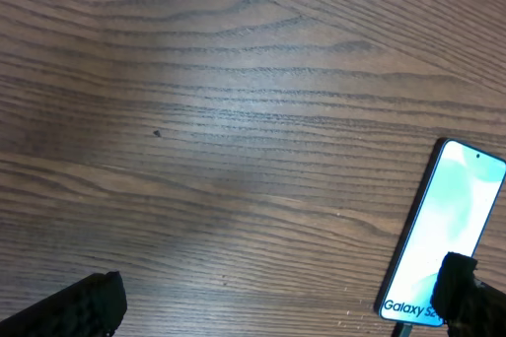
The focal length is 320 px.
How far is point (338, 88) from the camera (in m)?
0.219
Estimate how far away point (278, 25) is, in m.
0.199
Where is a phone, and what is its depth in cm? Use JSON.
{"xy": [464, 175], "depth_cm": 25.7}
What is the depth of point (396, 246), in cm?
26.2
